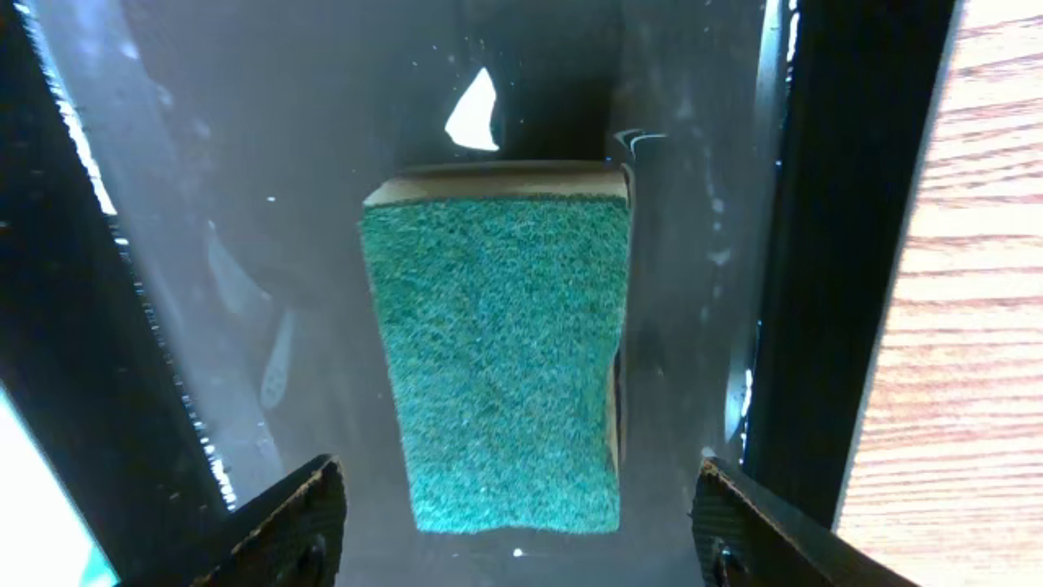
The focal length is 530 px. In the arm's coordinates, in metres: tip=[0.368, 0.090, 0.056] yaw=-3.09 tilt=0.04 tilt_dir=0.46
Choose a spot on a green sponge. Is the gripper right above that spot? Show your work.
Green sponge: pixel (497, 269)
Where the gripper would land: (522, 383)
Offset right in the image ≈ -0.005 m
Offset up in the image ≈ 0.028 m
Image right, in the arm's axes = (cos(yaw), sin(yaw)) = (cos(-3.09), sin(-3.09)) = (-0.999, -0.052)
Image up, in the arm's axes = (-sin(yaw), cos(yaw)) = (0.052, -0.999)
Move = offset right · image right + offset up · image up = -0.005 · (-0.999, -0.052) + 0.028 · (0.052, -0.999) = (0.006, -0.028) m
New position = tip + move = (0.368, 0.090) + (0.006, -0.028) = (0.374, 0.062) m
Distance to move = √(0.006² + (-0.028)²) = 0.029 m
Lined up (within 0.02 m)? 0.029 ≥ 0.02, so no
